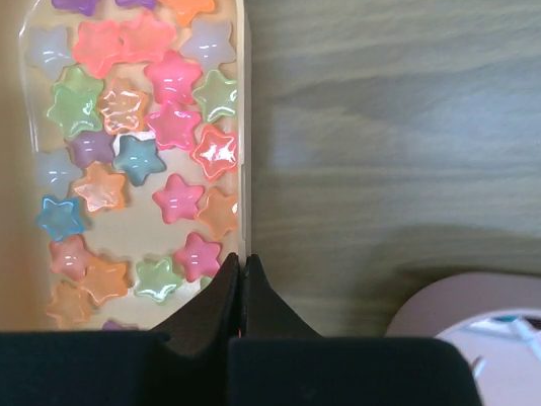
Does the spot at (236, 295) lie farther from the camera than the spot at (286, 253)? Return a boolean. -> False
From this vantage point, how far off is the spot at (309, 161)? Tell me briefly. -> About 6.6 inches from the camera.
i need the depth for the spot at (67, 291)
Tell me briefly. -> Around 7.1 inches.
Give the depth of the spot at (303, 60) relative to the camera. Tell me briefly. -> About 6.3 inches.
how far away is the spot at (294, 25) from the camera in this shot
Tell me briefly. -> It's 6.2 inches away.
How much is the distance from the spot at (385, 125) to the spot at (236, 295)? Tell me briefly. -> Looks like 3.8 inches.
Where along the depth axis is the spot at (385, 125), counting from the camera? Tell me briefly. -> About 6.3 inches from the camera.
